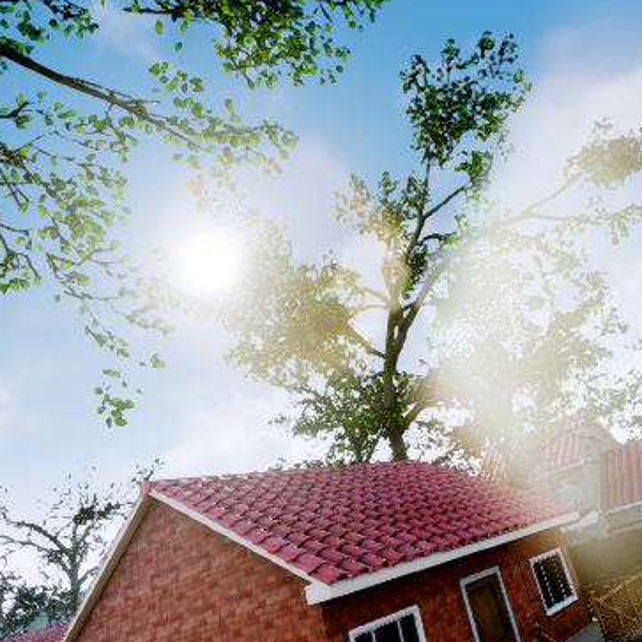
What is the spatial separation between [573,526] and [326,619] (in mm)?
24474

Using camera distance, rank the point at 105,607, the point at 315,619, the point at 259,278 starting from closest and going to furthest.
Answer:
the point at 315,619 < the point at 105,607 < the point at 259,278

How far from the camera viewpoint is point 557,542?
16609 millimetres

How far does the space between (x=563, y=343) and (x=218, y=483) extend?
27.0m

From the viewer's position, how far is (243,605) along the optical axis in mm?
11995

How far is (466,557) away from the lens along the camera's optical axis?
13534mm

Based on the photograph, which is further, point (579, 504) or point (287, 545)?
point (579, 504)

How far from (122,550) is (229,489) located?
3.30 metres

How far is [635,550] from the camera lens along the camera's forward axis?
22611 mm

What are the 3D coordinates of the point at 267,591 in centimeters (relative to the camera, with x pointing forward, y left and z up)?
(1152, 89, -515)

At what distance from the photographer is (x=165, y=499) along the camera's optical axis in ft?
46.3

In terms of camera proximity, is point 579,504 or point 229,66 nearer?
point 229,66

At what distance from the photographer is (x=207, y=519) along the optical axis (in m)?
12.8

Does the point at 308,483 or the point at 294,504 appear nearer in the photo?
the point at 294,504

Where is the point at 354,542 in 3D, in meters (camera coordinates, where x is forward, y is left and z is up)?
(11.97, -0.80, -4.50)

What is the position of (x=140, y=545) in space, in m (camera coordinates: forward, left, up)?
(15.17, 4.22, -5.43)

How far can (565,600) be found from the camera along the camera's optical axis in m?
15.5

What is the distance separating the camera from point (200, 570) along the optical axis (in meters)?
13.2

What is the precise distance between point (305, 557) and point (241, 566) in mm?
2065

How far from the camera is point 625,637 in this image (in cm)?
1220

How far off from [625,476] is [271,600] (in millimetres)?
29117

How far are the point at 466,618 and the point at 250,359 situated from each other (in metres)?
19.8

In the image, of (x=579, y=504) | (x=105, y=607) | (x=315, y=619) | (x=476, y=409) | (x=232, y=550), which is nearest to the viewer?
(x=315, y=619)
